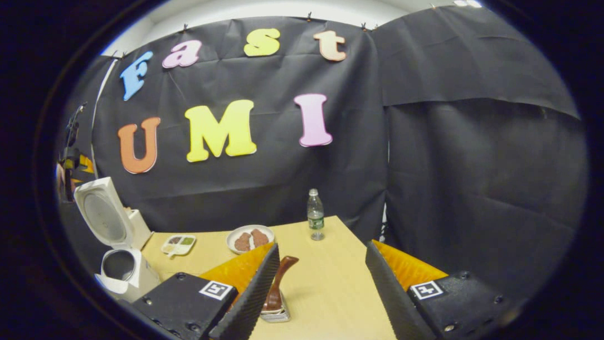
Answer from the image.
Along the optical axis, what's the offset from the point at (335, 236) to the point at (285, 135)? (Unit: inches) A rough figure will do. Number only. 9
How far away from the viewer does the point at (337, 291) sit? (Unit: inches) A rough figure will do. Number only. 15
I'm trying to figure out if the point at (442, 247) or the point at (410, 213) is closer to the camera. Which? point at (442, 247)
